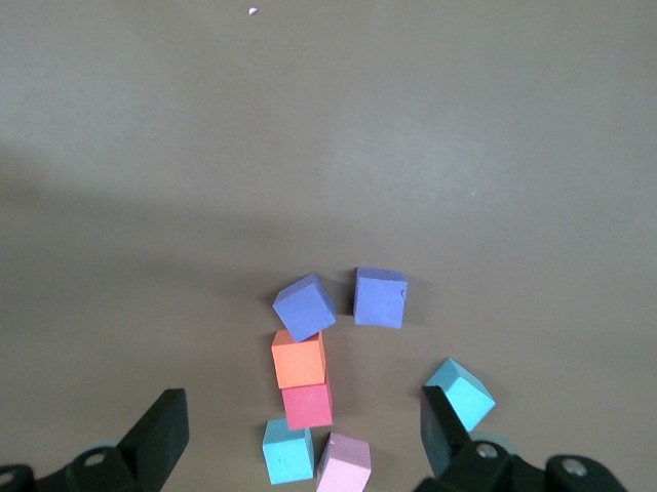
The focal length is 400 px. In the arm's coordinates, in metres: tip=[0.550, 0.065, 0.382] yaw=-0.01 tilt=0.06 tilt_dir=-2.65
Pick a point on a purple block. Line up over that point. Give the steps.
Purple block: pixel (380, 301)
Going straight down, the gripper lands at: (334, 250)
Offset right in the picture ≈ 0.059 m
Offset up in the picture ≈ -0.054 m
Picture right, in the arm's axes = (cos(yaw), sin(yaw)) = (cos(-0.01), sin(-0.01)) = (1.000, -0.010)
Picture up, in the arm's axes = (-sin(yaw), cos(yaw)) = (0.010, 1.000)
Move = offset right × picture right + offset up × picture up = 0.059 × (1.000, -0.010) + (-0.054) × (0.010, 1.000) = (0.058, -0.055) m
New position = tip + move = (0.550, 0.065) + (0.058, -0.055) = (0.608, 0.010) m
Length of the move = √(0.058² + (-0.055)²) = 0.080 m
Lined up to begin with (within 0.02 m)? 0.080 ≥ 0.02, so no
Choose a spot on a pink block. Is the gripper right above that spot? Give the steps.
Pink block: pixel (345, 463)
Going straight down, the gripper lands at: (334, 250)
Offset right in the picture ≈ 0.014 m
Offset up in the picture ≈ -0.281 m
Picture right, in the arm's axes = (cos(yaw), sin(yaw)) = (cos(-0.01), sin(-0.01)) = (1.000, -0.010)
Picture up, in the arm's axes = (-sin(yaw), cos(yaw)) = (0.010, 1.000)
Move = offset right × picture right + offset up × picture up = 0.014 × (1.000, -0.010) + (-0.281) × (0.010, 1.000) = (0.011, -0.281) m
New position = tip + move = (0.550, 0.065) + (0.011, -0.281) = (0.561, -0.216) m
Length of the move = √(0.011² + (-0.281)²) = 0.281 m
Lined up (within 0.02 m)? 0.281 ≥ 0.02, so no
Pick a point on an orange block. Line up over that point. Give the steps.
Orange block: pixel (300, 363)
Going straight down, the gripper lands at: (334, 250)
Offset right in the picture ≈ -0.043 m
Offset up in the picture ≈ -0.136 m
Picture right, in the arm's axes = (cos(yaw), sin(yaw)) = (cos(-0.01), sin(-0.01)) = (1.000, -0.010)
Picture up, in the arm's axes = (-sin(yaw), cos(yaw)) = (0.010, 1.000)
Move = offset right × picture right + offset up × picture up = -0.043 × (1.000, -0.010) + (-0.136) × (0.010, 1.000) = (-0.044, -0.136) m
New position = tip + move = (0.550, 0.065) + (-0.044, -0.136) = (0.506, -0.071) m
Length of the move = √((-0.044)² + (-0.136)²) = 0.143 m
Lined up to begin with (within 0.02 m)? 0.143 ≥ 0.02, so no
